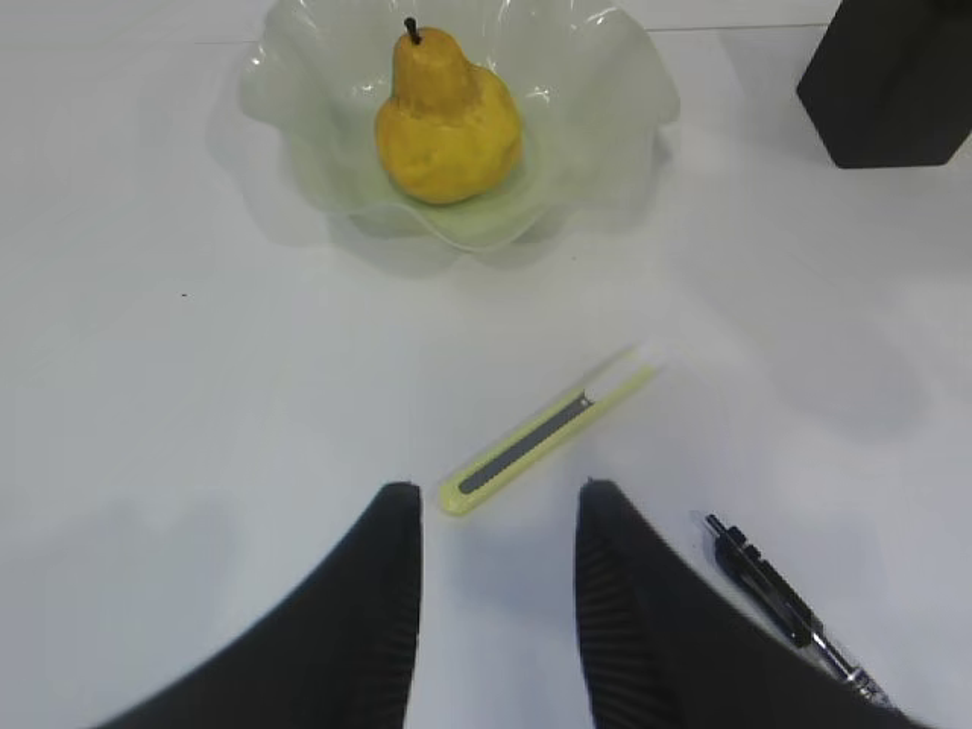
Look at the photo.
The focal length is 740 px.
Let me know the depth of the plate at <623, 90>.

I'd say 40.4 cm.

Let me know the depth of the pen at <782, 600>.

I'd say 29.3 cm.

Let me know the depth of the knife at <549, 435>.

I'd say 32.5 cm.

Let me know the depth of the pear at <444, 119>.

I'd say 35.3 cm.

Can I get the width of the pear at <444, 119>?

roughly 6.9 cm

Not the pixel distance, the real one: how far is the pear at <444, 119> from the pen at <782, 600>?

Around 25.4 cm.

